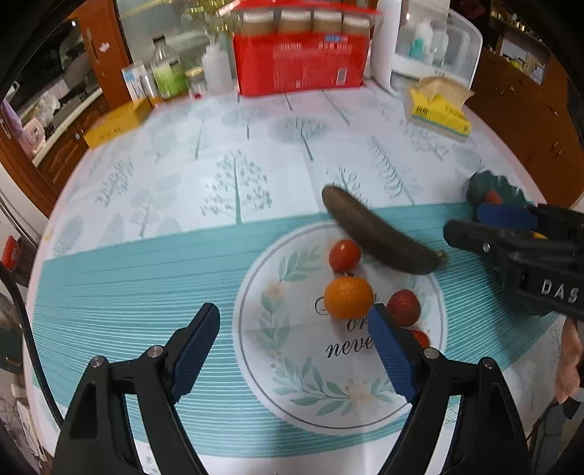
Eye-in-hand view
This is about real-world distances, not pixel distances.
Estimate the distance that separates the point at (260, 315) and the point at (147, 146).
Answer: 0.378 m
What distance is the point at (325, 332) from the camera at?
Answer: 0.179 m
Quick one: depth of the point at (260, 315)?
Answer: 0.188 m
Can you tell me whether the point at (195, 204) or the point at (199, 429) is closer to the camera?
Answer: The point at (199, 429)
